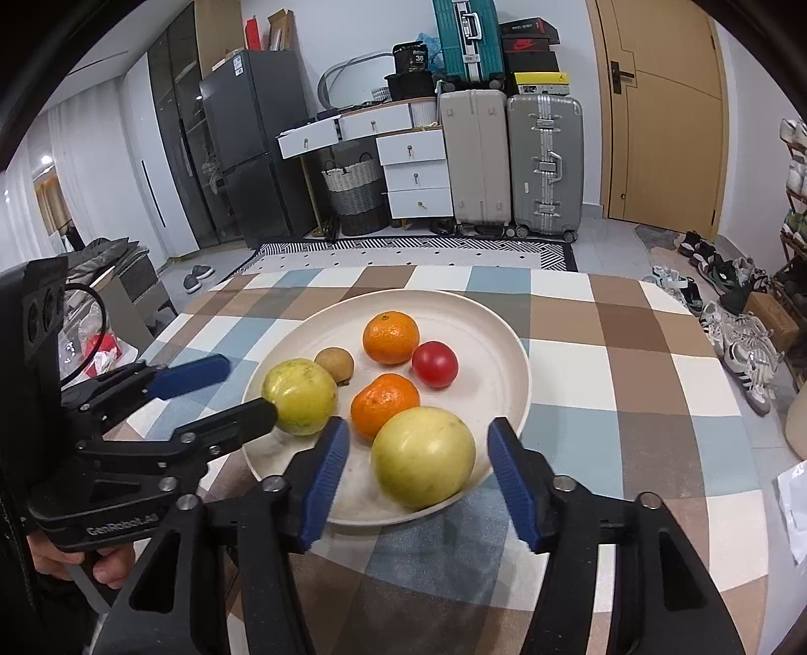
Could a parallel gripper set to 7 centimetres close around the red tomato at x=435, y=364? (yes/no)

Yes.

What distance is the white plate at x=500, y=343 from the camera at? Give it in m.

0.214 metres.

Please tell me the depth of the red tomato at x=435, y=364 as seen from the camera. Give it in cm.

19.6 centimetres.

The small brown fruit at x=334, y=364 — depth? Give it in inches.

8.3 inches.

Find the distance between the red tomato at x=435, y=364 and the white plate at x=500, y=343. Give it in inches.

2.1 inches.

